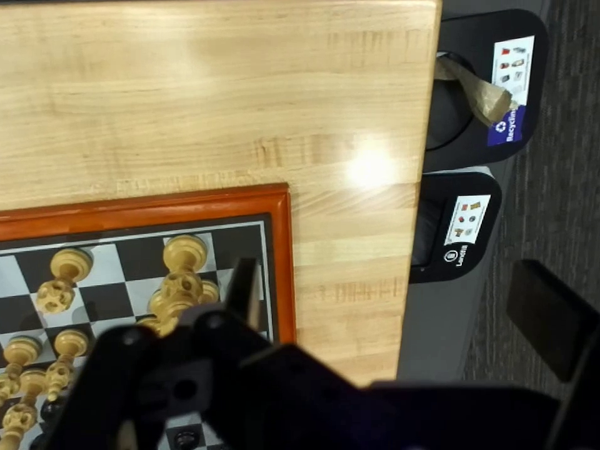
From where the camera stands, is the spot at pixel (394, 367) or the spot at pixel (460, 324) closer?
That's the spot at pixel (394, 367).
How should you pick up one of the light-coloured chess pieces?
Grip gently, avoiding neighbouring pieces.
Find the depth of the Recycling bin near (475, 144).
It's 93.5cm away.
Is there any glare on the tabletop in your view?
Yes, a bright spot of light reflects off the shiny tabletop.
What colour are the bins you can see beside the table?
The bins beside the table are black.
